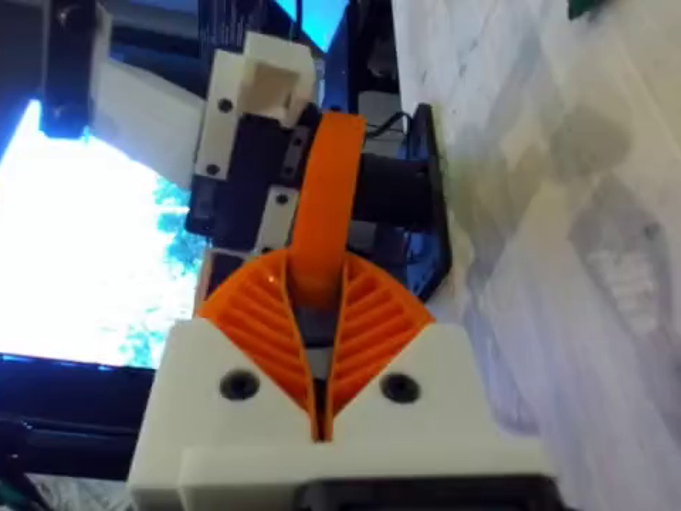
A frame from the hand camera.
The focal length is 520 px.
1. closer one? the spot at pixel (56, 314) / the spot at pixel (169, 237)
The spot at pixel (56, 314).
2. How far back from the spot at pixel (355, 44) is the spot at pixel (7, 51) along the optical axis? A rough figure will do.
168 cm.
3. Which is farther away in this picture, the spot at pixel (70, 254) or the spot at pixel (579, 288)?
The spot at pixel (70, 254).
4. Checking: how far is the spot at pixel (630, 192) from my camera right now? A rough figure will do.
24 cm.
